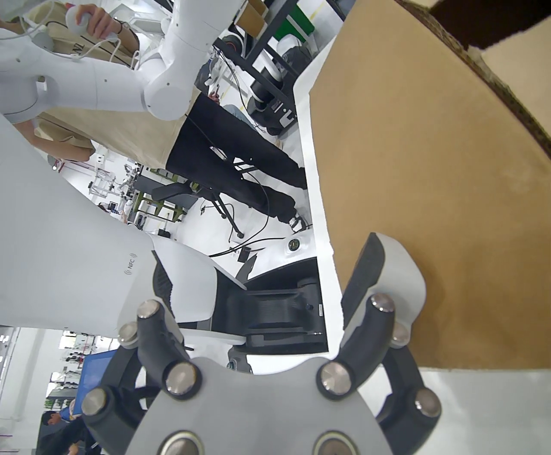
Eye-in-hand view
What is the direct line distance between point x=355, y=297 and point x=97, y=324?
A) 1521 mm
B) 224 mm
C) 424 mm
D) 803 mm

C) 424 mm

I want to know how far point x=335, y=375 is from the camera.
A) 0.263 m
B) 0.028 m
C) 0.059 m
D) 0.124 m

C) 0.059 m

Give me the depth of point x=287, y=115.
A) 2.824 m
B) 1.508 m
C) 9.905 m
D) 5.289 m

B) 1.508 m

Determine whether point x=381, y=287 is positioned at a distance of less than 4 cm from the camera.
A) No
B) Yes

A) No

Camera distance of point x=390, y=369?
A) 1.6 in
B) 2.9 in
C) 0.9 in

B) 2.9 in

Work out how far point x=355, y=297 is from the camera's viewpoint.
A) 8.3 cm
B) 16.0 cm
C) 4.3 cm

A) 8.3 cm

